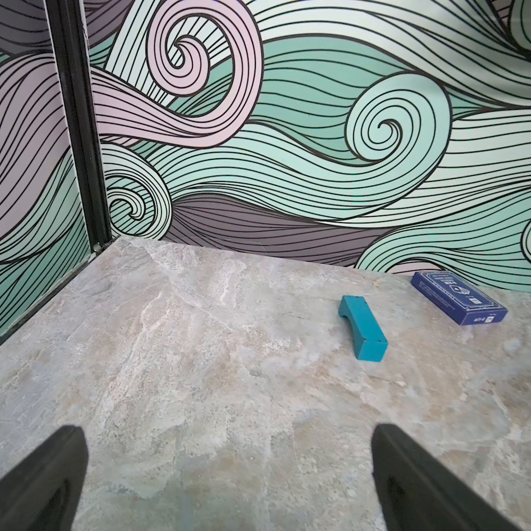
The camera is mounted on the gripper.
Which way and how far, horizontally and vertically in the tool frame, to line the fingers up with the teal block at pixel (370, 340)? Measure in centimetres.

14.2 right; 10.2 down

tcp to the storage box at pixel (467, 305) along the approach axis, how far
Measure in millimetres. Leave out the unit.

243

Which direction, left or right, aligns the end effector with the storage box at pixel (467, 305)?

right

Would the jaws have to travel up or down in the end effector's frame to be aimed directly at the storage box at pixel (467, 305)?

down

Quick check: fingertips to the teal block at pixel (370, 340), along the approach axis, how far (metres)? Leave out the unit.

0.172

